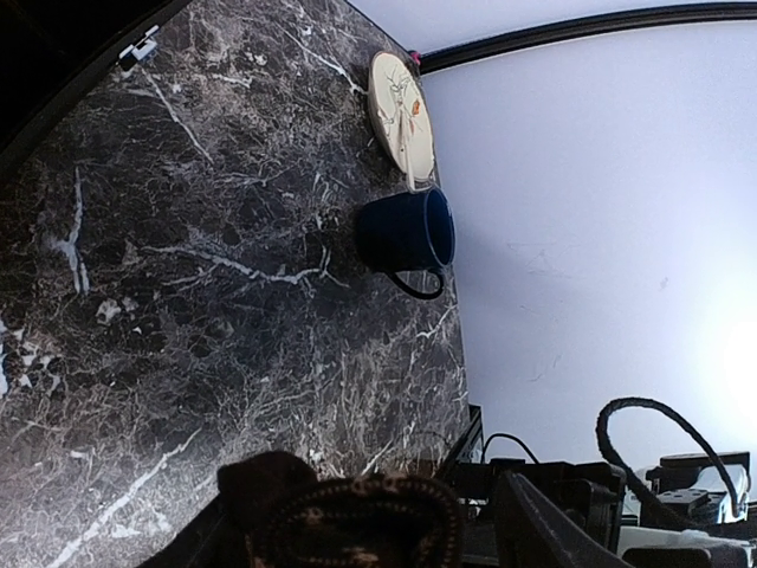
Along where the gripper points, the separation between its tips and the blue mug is 33.1cm.
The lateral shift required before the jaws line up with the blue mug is 3.6cm right.
